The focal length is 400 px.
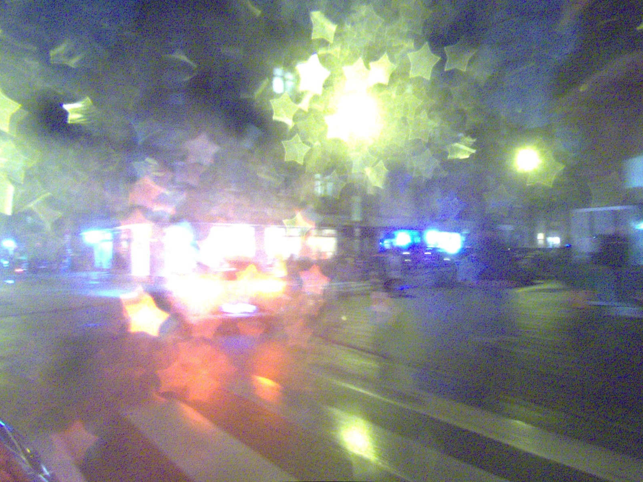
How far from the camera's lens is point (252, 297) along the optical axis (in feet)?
22.7

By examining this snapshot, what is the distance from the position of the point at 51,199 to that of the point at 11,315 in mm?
47514

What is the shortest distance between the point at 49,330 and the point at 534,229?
198 ft

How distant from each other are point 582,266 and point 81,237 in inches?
1606

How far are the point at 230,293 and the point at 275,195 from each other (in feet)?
69.0

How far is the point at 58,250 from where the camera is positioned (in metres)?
47.1

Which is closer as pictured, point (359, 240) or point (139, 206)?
point (139, 206)

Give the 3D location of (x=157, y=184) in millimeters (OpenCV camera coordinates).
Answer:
(-9597, -3238, 23689)

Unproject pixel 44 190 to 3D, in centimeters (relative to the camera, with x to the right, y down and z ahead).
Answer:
(-3517, -631, 5186)

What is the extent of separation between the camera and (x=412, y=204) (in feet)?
125

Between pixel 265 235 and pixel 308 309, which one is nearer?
pixel 308 309

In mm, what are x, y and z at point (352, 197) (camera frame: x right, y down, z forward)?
(2514, -3425, 32394)

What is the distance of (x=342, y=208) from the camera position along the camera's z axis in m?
31.5

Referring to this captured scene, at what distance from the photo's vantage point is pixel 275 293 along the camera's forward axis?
283 inches

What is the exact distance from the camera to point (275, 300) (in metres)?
7.16

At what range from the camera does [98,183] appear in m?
33.0

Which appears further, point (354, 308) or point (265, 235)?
point (265, 235)

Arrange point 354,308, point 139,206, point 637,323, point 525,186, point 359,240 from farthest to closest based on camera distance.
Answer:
point 525,186 → point 359,240 → point 139,206 → point 354,308 → point 637,323

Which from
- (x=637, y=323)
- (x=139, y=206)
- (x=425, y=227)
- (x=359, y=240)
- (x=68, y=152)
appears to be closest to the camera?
(x=637, y=323)

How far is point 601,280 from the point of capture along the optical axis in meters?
8.17

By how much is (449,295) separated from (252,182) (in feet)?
54.1

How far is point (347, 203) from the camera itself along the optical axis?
32.1 meters

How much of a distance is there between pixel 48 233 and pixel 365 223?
4160 cm
